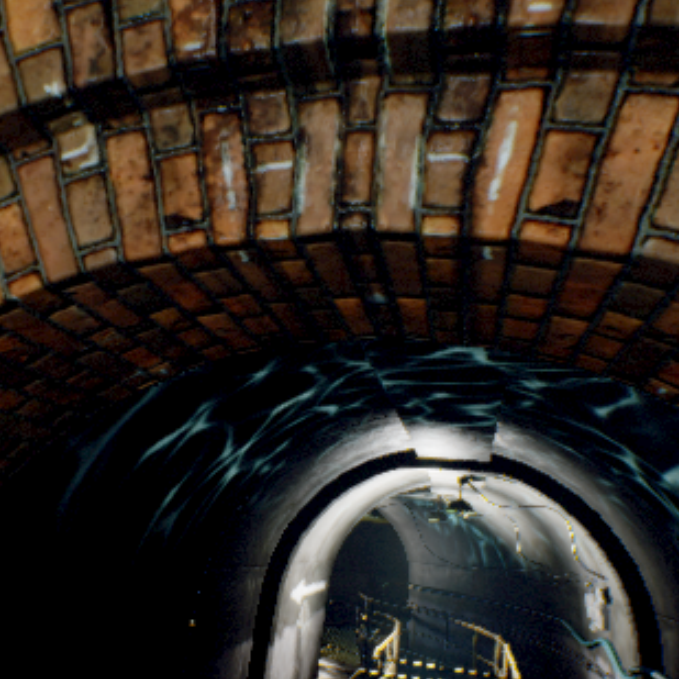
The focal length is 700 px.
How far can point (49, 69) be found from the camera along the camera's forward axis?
4.32ft

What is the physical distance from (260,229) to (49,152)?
482 mm

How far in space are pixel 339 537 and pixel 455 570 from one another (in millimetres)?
5548

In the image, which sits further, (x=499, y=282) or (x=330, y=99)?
(x=499, y=282)

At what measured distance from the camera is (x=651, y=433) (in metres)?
4.94

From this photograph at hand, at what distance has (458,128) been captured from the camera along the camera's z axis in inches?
51.4

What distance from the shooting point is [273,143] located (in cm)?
136

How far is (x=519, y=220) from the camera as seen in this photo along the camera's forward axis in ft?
4.11

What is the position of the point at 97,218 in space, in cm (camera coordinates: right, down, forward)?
(-49, -24, 138)

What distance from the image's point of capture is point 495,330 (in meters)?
1.76

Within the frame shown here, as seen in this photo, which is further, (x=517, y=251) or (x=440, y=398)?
(x=440, y=398)

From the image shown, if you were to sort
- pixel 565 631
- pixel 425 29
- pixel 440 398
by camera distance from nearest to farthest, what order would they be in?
pixel 425 29 → pixel 440 398 → pixel 565 631

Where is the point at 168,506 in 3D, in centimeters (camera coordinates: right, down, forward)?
(-130, 127, 510)

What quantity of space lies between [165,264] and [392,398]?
13.5ft

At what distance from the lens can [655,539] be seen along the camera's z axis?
6.58 metres

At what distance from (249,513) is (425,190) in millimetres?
6114

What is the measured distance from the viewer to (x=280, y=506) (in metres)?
7.81

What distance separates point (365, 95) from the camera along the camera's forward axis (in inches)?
53.2

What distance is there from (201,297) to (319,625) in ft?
40.7

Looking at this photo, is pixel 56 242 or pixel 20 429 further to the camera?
pixel 20 429

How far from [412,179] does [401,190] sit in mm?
26

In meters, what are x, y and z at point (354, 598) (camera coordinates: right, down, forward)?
(0.56, 10.87, 28.69)

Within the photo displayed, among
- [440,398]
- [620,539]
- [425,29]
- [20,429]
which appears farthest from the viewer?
[620,539]
